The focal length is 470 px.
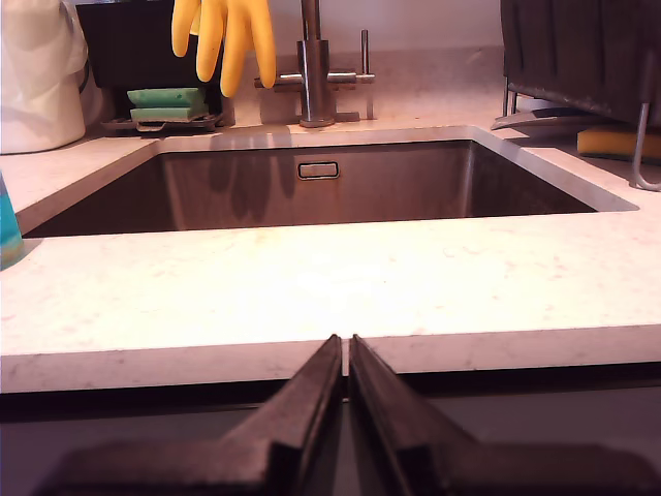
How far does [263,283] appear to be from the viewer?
0.213 metres

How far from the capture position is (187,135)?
671mm

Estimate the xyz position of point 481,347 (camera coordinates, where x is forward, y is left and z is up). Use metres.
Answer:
(0.182, -0.056, -0.039)

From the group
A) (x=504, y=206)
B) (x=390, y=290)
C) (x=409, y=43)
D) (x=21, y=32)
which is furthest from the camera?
(x=409, y=43)

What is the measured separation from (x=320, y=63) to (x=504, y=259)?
0.559 m

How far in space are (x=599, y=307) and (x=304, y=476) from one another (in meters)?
0.167

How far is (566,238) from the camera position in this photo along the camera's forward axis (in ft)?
0.831

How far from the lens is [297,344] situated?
176mm

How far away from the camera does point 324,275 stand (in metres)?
0.214

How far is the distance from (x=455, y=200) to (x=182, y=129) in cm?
41.1

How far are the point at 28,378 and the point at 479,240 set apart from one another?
0.211 m

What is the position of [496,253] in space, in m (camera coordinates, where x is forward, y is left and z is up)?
(0.234, -0.079, -0.003)

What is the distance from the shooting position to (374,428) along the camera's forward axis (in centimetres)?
8.8

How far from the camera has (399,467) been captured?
7.2 cm

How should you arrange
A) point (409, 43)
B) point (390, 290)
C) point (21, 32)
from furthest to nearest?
point (409, 43) > point (21, 32) > point (390, 290)

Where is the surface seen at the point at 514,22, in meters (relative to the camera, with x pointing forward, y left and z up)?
(0.440, -0.166, 0.210)

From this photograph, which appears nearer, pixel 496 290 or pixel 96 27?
pixel 496 290

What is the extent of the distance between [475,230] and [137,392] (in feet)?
0.605

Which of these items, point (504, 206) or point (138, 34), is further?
point (138, 34)

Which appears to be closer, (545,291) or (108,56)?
(545,291)

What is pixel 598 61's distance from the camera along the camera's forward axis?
333 millimetres

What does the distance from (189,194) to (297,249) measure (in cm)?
49.6

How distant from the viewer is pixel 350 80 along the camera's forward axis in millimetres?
723
